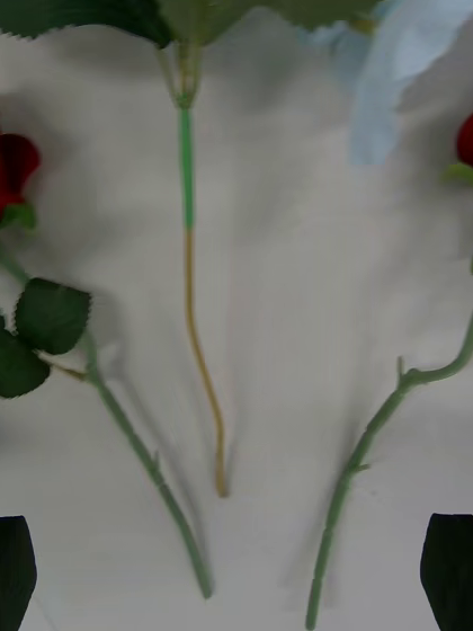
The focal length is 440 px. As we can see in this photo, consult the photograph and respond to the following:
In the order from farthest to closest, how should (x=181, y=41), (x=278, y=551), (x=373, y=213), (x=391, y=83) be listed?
1. (x=278, y=551)
2. (x=373, y=213)
3. (x=181, y=41)
4. (x=391, y=83)

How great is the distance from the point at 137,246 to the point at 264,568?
0.201 meters

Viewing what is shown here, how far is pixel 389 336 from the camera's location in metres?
0.205

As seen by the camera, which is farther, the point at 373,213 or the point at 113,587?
the point at 113,587

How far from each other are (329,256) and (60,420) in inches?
6.73

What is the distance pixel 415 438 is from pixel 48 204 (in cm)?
20.9

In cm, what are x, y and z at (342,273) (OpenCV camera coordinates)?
(4.7, -1.9, 19.7)

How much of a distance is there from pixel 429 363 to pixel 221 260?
4.19 inches

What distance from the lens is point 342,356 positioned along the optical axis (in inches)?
8.31

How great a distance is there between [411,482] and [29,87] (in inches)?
10.29

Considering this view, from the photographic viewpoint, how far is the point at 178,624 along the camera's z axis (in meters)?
0.290

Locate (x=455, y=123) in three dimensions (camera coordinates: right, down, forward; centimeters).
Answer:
(8.4, -7.4, 17.2)

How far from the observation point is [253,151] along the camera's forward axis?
0.184 metres

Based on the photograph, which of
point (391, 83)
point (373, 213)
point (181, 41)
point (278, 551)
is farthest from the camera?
point (278, 551)

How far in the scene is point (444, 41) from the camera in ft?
0.299

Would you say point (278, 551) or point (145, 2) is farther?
point (278, 551)

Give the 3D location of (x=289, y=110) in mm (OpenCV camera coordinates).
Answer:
(21, -82, 178)

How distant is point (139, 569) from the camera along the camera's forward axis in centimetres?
27.8

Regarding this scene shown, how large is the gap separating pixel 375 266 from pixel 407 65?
4.31 inches

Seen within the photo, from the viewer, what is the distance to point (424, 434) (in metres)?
0.220

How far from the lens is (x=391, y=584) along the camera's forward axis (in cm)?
25.5

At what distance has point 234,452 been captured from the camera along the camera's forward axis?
0.778 ft
